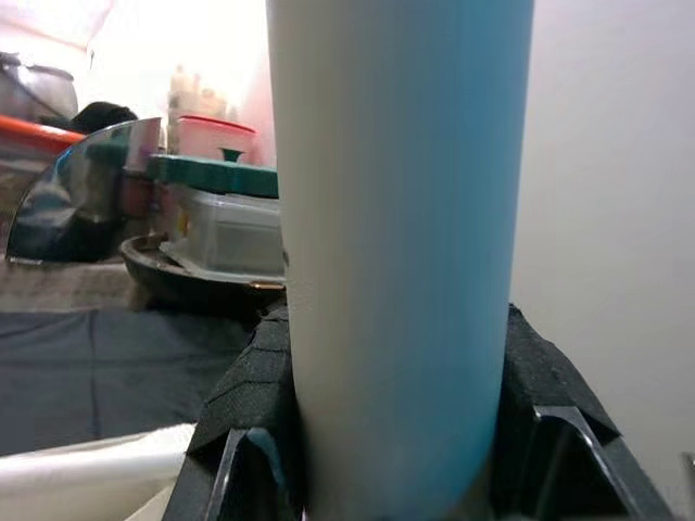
camera to pixel (55, 185) distance pls
=> Approximately 89.3 centimeters.
ok so the leg near (396, 250) and pixel (152, 306), which one is further away from the camera in this shot
=> Pixel (152, 306) sits farther back.
Give me the range from the camera to pixel (510, 475).
=> It's roughly 6.3 centimeters from the lens.
